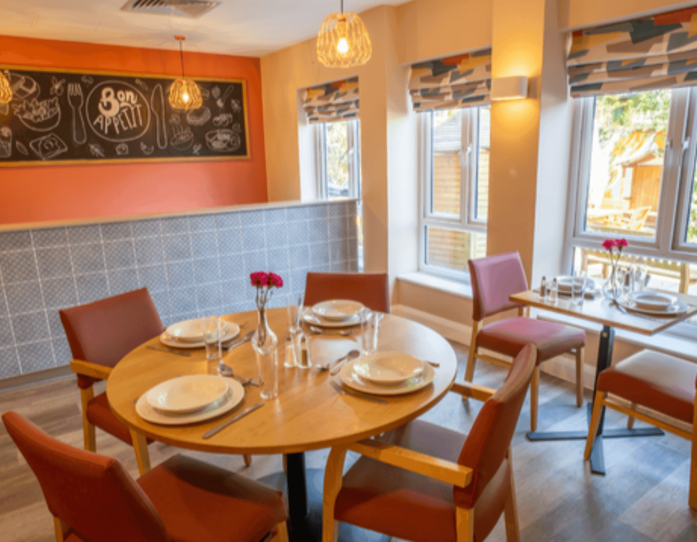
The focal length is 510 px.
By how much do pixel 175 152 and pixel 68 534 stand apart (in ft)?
13.9

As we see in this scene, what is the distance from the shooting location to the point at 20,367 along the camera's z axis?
318 centimetres

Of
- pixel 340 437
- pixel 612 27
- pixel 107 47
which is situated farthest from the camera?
pixel 107 47

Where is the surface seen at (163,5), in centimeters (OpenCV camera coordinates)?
(-126, -181, 347)

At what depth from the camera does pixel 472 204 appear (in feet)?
12.6

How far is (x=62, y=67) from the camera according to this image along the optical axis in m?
4.39

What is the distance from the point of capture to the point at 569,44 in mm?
2938

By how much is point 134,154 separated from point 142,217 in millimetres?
1718

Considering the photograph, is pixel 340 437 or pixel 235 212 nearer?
pixel 340 437

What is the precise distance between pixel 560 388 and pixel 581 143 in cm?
150

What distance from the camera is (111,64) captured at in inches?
182

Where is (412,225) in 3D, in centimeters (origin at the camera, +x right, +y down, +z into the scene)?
(53, -38, 425)

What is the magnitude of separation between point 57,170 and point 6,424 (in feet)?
13.2

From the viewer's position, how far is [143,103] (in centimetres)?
480

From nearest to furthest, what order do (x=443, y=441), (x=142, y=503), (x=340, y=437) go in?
(x=142, y=503), (x=340, y=437), (x=443, y=441)

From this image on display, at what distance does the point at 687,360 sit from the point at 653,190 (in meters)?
0.96

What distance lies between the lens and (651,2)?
2469 mm

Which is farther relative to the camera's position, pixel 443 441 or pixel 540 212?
pixel 540 212

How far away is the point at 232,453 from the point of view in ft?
4.03

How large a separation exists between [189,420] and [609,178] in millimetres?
2811

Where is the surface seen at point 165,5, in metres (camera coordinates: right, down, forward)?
(-1.25, -1.81, 3.48)

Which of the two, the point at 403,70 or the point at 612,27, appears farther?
the point at 403,70

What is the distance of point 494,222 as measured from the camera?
3.33 meters
